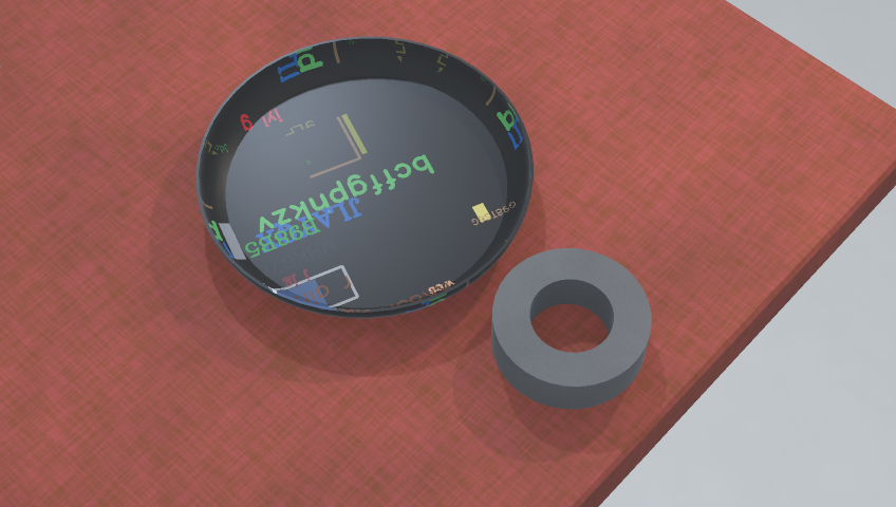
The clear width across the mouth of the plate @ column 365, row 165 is 0.134 meters.
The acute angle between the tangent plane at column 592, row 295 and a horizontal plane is 90°.
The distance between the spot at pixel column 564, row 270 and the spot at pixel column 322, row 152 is 0.119 meters.
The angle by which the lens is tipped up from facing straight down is 32°.
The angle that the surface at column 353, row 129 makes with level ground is 0°.
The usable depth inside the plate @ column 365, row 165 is 0.014 meters.
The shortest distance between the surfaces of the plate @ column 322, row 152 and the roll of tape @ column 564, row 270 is 0.008 meters.
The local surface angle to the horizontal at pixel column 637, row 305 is 0°.
